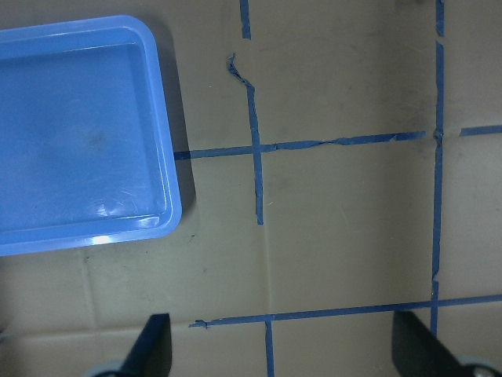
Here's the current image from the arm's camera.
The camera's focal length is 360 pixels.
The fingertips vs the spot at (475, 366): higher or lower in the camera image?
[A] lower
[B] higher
B
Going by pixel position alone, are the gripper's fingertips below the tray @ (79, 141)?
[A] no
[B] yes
B
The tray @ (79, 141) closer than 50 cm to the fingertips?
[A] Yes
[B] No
A
